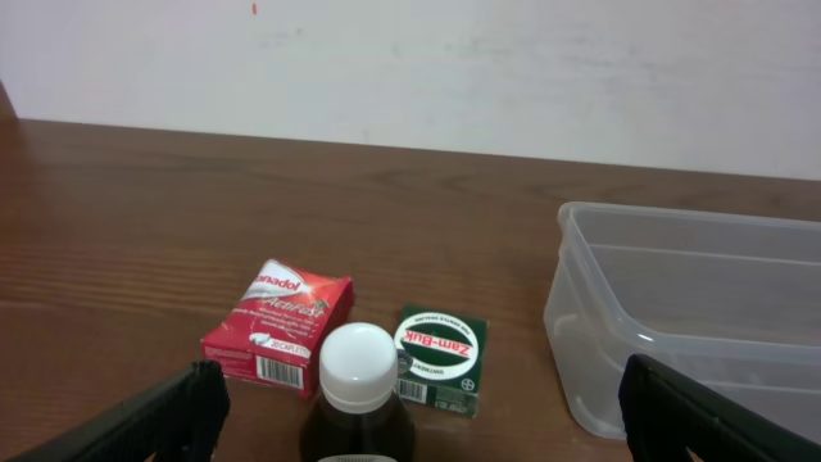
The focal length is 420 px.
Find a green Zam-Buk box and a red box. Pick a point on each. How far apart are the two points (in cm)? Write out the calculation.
Green Zam-Buk box: pixel (439, 359), depth ≈ 26.5 cm
Red box: pixel (280, 325), depth ≈ 26.4 cm
Difference across the image ≈ 10.3 cm
Depth difference = 26.5 − 26.4 = 0.1 cm
Total distance = √(difference across the image² + depth difference²) = √(10.3² + 0.1²) = 10.3 cm
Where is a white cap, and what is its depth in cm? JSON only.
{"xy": [358, 393], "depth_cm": 15.4}
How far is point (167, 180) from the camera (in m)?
0.481
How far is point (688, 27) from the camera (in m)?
0.516
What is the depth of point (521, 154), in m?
0.613
